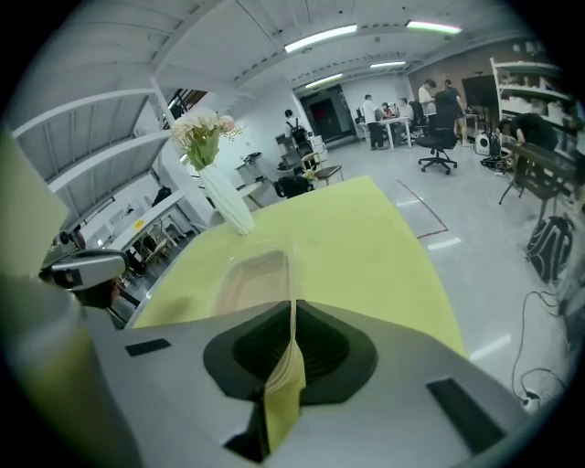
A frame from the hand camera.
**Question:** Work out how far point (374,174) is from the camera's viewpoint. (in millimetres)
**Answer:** 2103 mm

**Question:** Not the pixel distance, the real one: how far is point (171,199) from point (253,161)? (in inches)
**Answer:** 144.6 in

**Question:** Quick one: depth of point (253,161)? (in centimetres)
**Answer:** 373.9 cm

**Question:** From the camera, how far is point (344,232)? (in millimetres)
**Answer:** 249 mm

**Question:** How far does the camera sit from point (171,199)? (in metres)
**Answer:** 0.648 m

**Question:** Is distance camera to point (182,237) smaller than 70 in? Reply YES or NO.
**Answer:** NO

